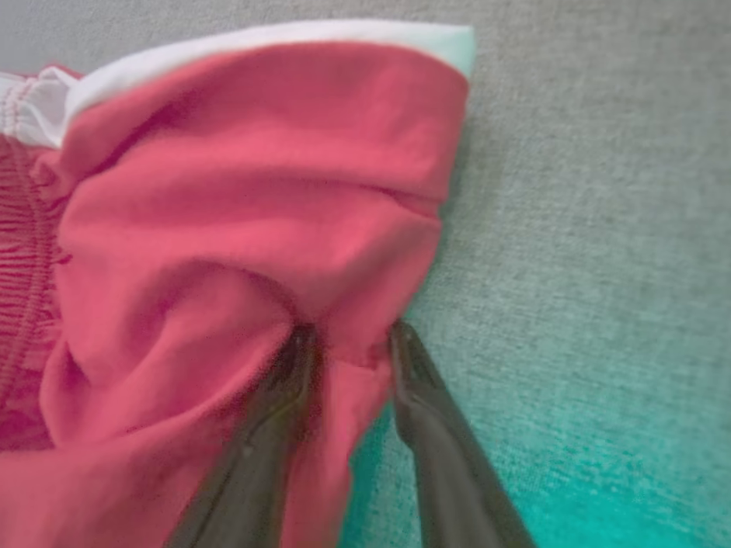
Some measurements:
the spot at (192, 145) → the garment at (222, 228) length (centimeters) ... 2.0
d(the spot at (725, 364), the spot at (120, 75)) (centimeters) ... 14.1
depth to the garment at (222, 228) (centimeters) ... 8.3
